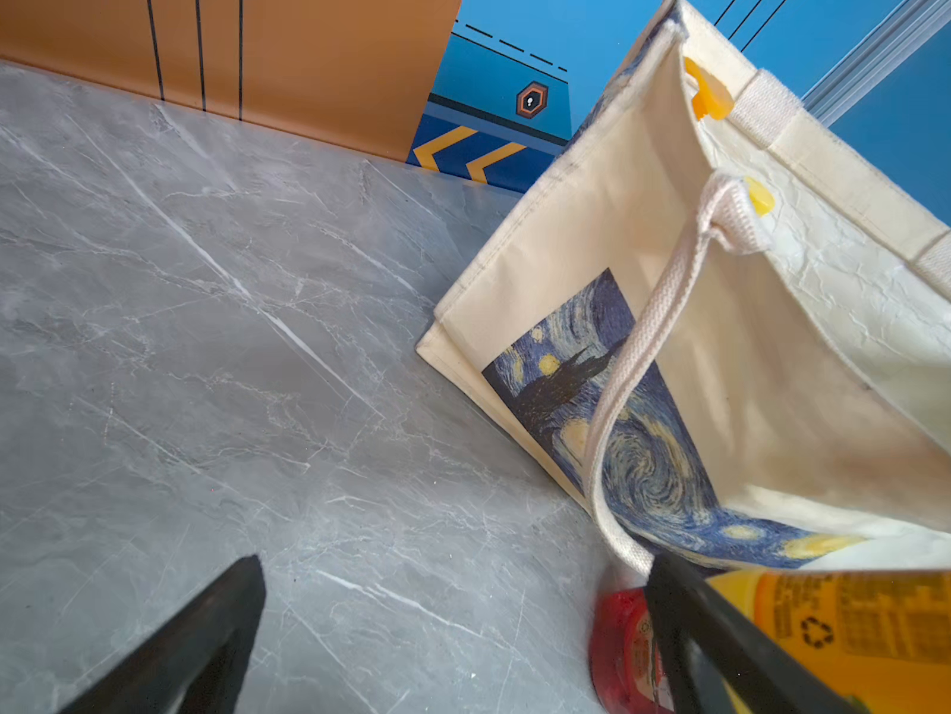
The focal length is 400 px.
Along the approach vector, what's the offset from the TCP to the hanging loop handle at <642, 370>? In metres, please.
~0.102m

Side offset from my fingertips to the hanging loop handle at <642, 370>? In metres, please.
right by 0.086m

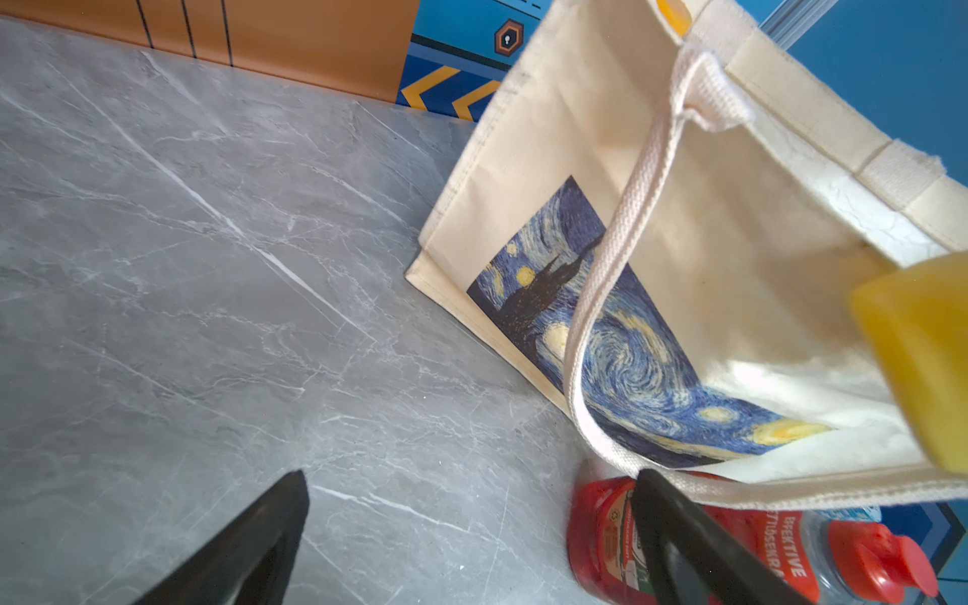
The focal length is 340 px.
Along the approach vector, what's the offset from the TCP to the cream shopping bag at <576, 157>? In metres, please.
~0.142m

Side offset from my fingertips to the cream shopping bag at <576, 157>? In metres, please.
right by 0.058m

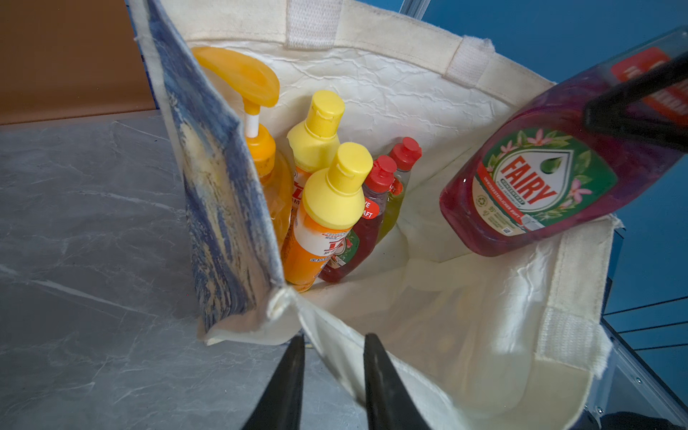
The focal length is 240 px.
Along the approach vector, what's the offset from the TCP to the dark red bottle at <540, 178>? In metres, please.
~0.107m

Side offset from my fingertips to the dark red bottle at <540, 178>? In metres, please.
right by 0.151m

